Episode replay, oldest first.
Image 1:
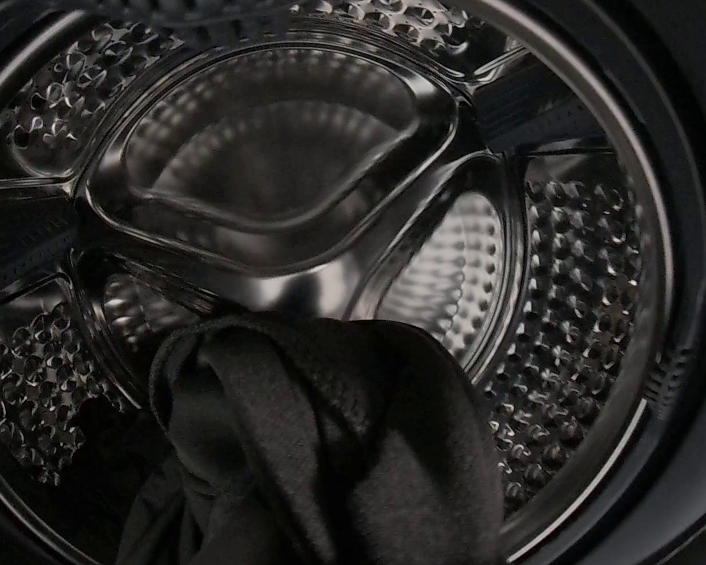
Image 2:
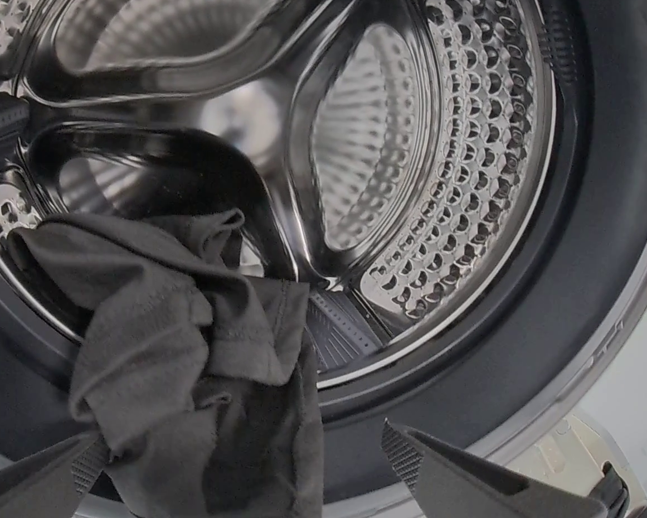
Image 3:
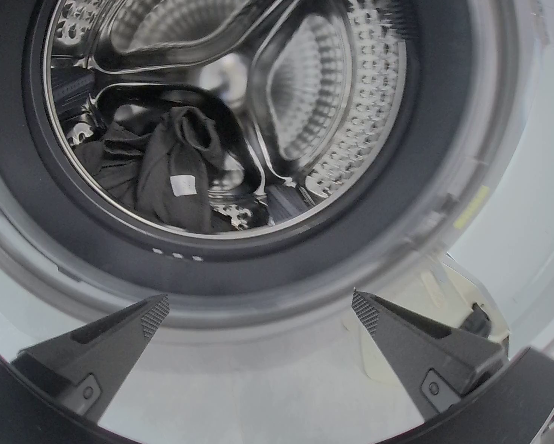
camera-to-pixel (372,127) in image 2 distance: 14.2 inches
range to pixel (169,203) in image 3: 7.3 inches
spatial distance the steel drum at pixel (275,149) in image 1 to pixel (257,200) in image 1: 2.1 inches
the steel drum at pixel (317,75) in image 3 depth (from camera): 12.5 inches
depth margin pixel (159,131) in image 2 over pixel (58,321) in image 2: 6.1 inches
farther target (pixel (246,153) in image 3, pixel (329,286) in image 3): Pixel (246,153) in image 3
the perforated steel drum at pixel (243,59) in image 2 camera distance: 9.7 inches
